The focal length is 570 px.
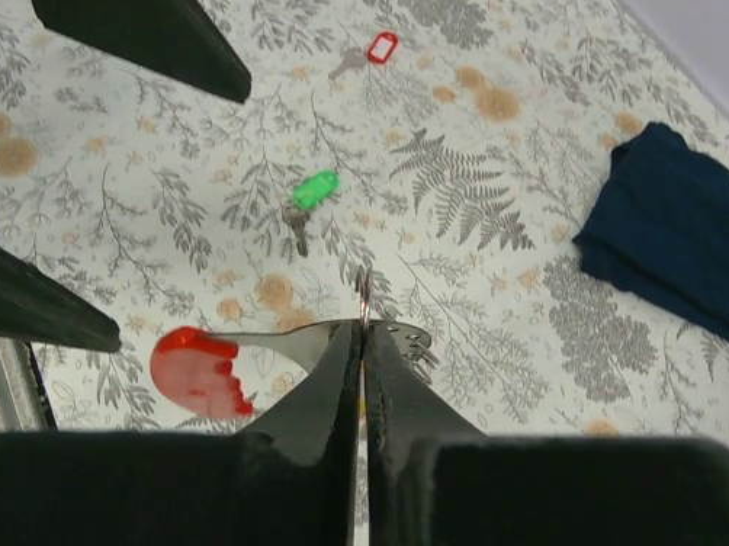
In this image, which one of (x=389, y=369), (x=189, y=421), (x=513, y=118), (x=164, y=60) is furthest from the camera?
(x=513, y=118)

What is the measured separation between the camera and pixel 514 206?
52.2cm

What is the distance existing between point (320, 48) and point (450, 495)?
23.54 inches

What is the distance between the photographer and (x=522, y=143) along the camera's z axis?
55.6 centimetres

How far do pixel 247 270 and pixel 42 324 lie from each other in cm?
33.5

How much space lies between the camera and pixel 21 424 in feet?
1.297

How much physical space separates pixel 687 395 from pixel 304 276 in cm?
33.0

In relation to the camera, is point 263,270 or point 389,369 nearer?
point 389,369

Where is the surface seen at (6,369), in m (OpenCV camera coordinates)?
(-0.259, 0.070, 0.410)

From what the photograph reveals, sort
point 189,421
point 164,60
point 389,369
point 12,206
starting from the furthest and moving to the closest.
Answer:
1. point 12,206
2. point 189,421
3. point 164,60
4. point 389,369

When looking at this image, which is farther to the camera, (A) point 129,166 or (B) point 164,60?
(A) point 129,166

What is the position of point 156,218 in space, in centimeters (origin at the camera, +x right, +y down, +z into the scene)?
(-17.4, -4.6, 47.4)

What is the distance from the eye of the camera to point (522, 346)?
1.525 ft

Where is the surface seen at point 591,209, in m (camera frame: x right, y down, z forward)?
(0.208, -0.058, 0.516)

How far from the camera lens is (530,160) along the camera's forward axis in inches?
21.57

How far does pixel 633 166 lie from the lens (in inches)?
20.61

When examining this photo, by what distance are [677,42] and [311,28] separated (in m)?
0.420

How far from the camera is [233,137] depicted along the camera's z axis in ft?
1.698

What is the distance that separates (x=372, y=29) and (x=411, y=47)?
0.046 m

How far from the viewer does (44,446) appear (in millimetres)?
34

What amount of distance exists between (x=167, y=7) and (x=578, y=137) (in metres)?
0.487

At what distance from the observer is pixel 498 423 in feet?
1.429

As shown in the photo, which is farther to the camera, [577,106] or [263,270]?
[577,106]
